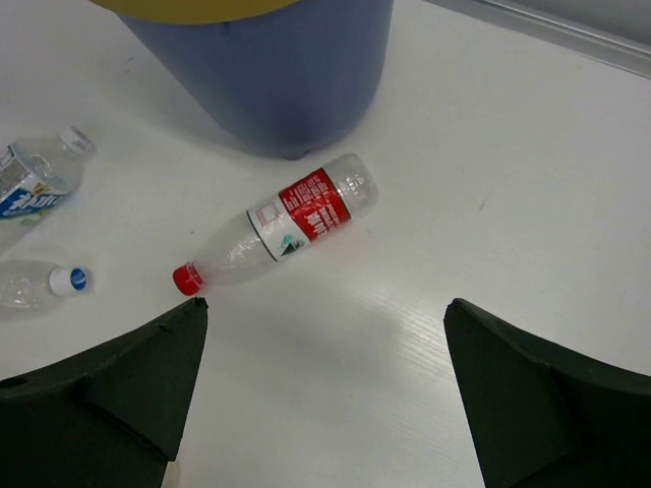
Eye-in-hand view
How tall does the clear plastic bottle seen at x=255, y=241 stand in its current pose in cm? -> 6.0
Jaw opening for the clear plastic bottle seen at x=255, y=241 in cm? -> 6.2
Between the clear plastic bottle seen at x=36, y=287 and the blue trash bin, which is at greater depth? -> clear plastic bottle
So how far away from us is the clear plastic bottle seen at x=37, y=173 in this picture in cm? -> 42.9
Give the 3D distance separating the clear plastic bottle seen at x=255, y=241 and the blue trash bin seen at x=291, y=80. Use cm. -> 15.9
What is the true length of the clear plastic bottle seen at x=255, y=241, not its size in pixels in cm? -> 22.7
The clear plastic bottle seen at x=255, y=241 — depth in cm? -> 39.5
